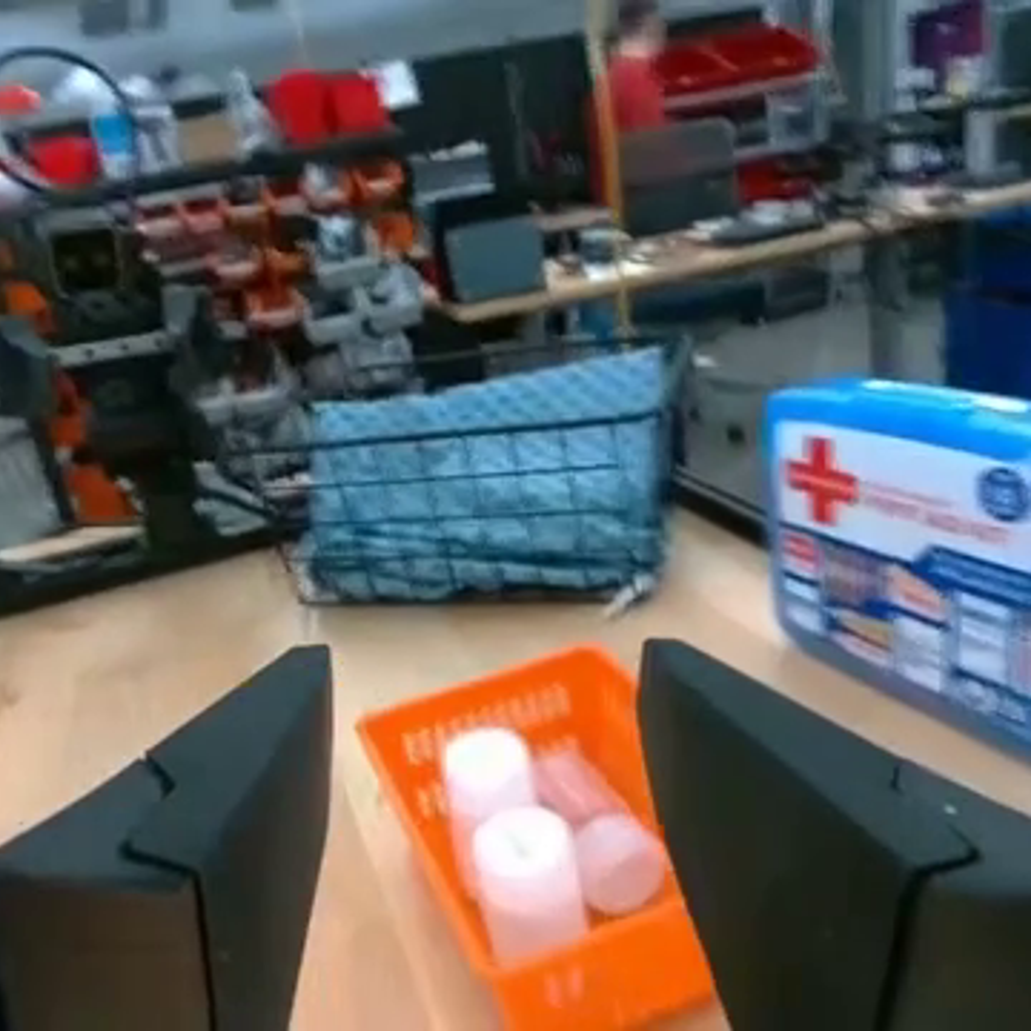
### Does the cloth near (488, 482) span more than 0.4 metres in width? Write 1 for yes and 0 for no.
0

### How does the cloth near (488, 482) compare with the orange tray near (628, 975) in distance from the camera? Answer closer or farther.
Farther

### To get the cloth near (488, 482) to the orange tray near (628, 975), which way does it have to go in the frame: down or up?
Down

